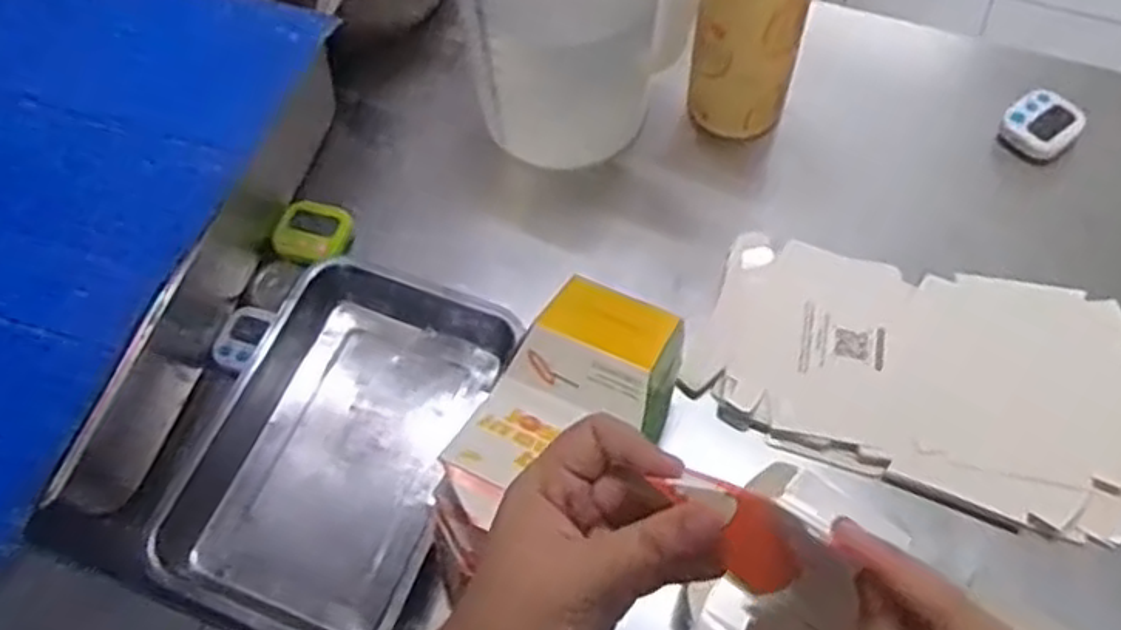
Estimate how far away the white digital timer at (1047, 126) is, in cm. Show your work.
Opposite edges: (1011, 103), (1070, 146)
Physical size ≈ 6.7 cm
Apparent size = √((1070 − 1011)² + (146 − 103)²) = 73 px
Focal length ≈ 930 px
Distance from the camera = focal length × physical size / apparent size = 930 × 6.7 / 73 = 85.4 cm
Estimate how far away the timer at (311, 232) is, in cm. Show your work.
Opposite edges: (270, 233), (353, 233)
Physical size ≈ 7.5 cm
Apparent size = 353 − 270 = 83 px
Distance from the camera = focal length × physical size / apparent size = 930 × 7.5 / 83 = 84.0 cm
